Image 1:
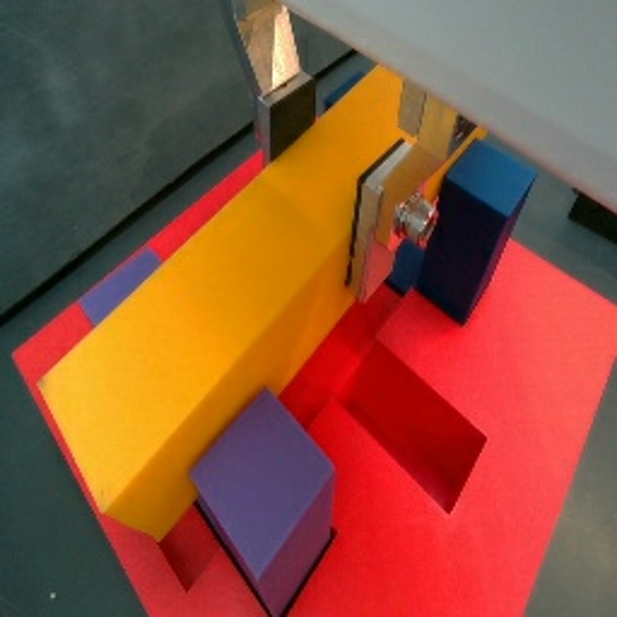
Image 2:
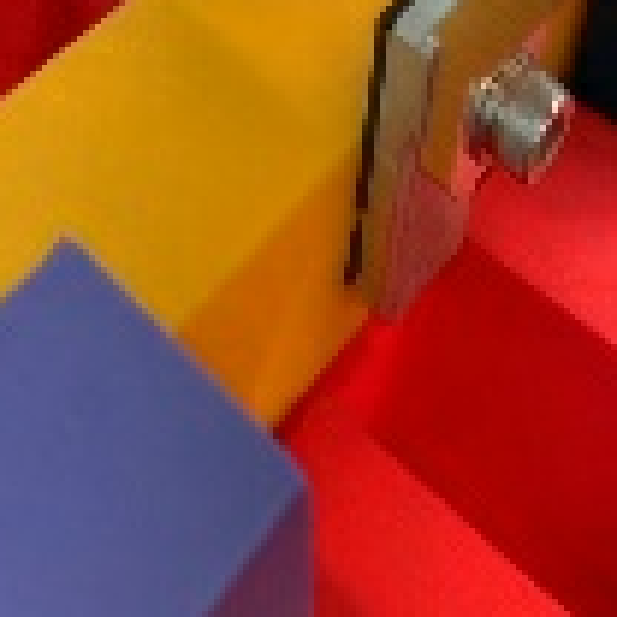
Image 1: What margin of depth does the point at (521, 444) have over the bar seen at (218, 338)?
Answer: The point at (521, 444) is 2.4 inches farther back.
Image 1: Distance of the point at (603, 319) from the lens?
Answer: Estimated at 7.6 inches.
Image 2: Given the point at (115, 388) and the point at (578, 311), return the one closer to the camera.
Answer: the point at (115, 388)
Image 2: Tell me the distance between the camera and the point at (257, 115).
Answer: Approximately 4.7 inches.
